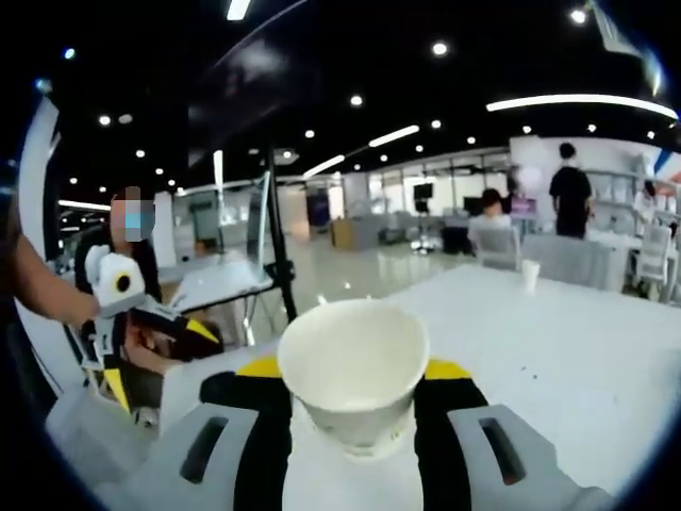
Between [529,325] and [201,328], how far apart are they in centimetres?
66.4

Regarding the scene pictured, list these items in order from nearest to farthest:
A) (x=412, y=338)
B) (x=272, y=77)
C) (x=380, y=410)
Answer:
1. (x=380, y=410)
2. (x=412, y=338)
3. (x=272, y=77)

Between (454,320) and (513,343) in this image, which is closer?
(513,343)

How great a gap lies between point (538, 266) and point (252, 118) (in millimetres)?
955

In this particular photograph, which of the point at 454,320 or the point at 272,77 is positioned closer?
the point at 272,77

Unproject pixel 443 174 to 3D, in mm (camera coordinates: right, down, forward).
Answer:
(2369, -2175, 5141)

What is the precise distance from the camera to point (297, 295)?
3041mm

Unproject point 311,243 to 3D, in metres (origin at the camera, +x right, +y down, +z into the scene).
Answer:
(-1.033, -0.409, 5.825)

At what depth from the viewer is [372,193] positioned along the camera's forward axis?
5.560 meters

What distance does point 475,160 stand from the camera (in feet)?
14.976

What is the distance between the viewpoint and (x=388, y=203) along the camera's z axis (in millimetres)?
5607

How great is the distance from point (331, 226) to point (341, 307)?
220.84 inches

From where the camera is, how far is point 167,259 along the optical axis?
4.787m

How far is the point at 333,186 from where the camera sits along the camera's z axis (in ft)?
17.938

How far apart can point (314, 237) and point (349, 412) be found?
19.081 ft

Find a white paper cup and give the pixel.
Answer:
[355, 367]

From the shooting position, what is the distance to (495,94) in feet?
7.147

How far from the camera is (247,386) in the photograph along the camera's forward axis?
7.4 centimetres
